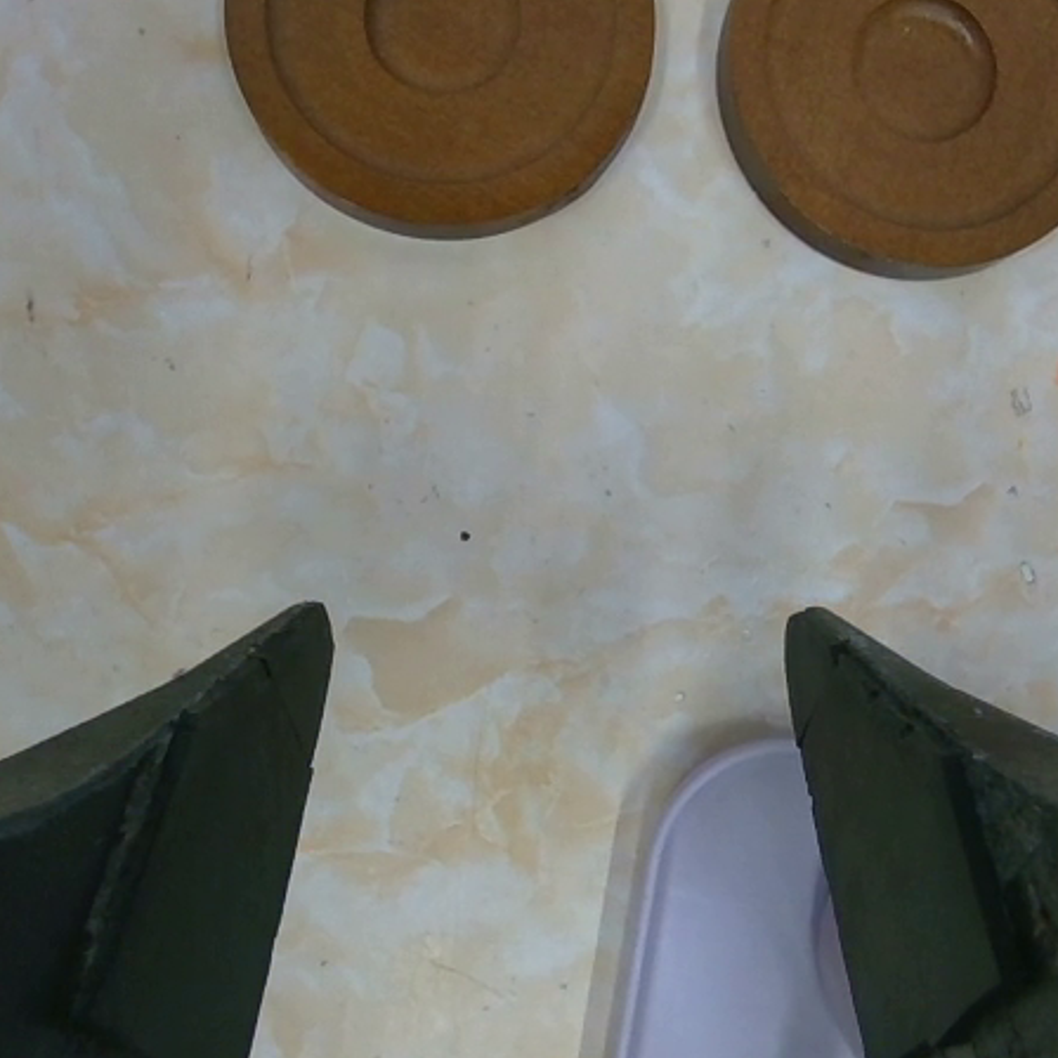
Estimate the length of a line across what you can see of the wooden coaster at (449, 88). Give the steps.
True size ≈ 10.1 cm
Edge pixels: (244, 92), (643, 92)
Size in pixels = 643 - 244 = 399 px
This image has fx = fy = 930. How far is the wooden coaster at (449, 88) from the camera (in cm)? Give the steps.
Distance from the camera = focal length * true size / size in pixels = 930 * 10.1 / 399 = 23.5 cm
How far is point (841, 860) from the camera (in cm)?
12.1
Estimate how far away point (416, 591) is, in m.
0.240
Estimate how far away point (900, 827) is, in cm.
9.9
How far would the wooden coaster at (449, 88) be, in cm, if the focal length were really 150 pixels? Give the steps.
Distance from the camera = focal length * true size / size in pixels = 150 * 10.1 / 399 = 3.8 cm
